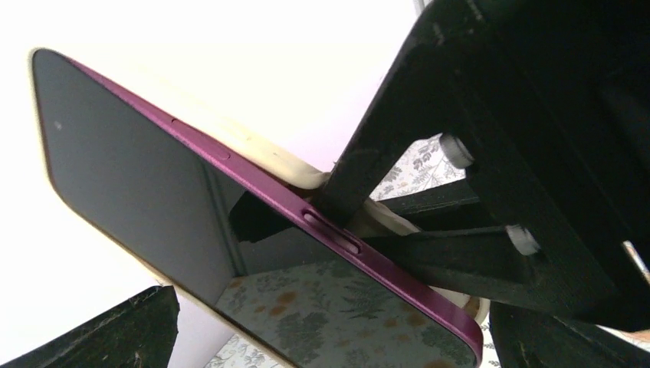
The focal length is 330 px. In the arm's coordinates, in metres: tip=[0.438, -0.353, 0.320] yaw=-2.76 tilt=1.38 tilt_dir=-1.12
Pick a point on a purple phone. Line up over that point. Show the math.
Purple phone: at (312, 293)
Going straight down, the gripper lands at: (332, 303)
Gap right in the picture ≈ -0.002 m
Gap up in the picture ≈ -0.001 m
Picture right, in the arm's axes = (cos(yaw), sin(yaw)) = (cos(-2.76), sin(-2.76)) = (-0.928, -0.372)
Picture up, in the arm's axes = (-sin(yaw), cos(yaw)) = (0.372, -0.928)
Move = gap right * picture right + gap up * picture up = -0.002 * (-0.928, -0.372) + (-0.001) * (0.372, -0.928) = (0.001, 0.002) m
Target = tip + move = (0.438, -0.353) + (0.001, 0.002) = (0.439, -0.351) m
Length of the move = sqrt(0.001^2 + 0.002^2) = 0.002 m
Lined up before moving (within 0.02 m)? 0.002 < 0.02, so yes
